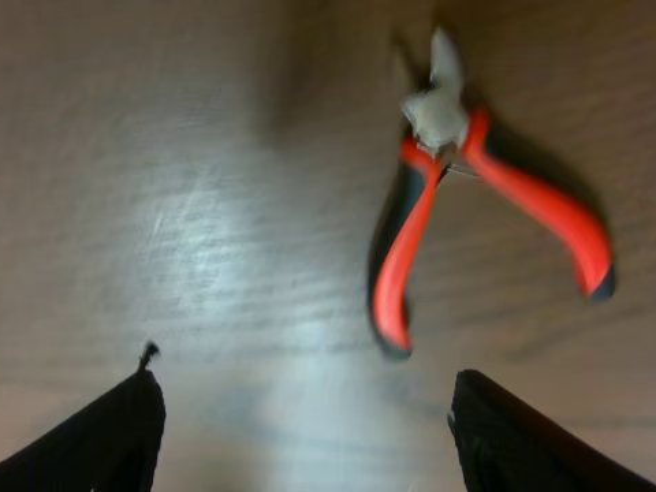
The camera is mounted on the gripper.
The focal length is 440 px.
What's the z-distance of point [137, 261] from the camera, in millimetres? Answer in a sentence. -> In camera coordinates, point [137, 261] has a depth of 156 millimetres.
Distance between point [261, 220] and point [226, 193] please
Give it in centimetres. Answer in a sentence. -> Going straight from point [261, 220] to point [226, 193] covers 1.5 centimetres.
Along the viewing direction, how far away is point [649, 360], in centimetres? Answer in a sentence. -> From the viewpoint of this photo, point [649, 360] is 18.2 centimetres away.
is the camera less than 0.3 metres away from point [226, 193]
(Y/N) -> Y
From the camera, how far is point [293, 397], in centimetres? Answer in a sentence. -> From the viewpoint of this photo, point [293, 397] is 19.1 centimetres away.
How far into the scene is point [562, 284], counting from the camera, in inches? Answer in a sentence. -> Point [562, 284] appears at a camera distance of 6.4 inches.
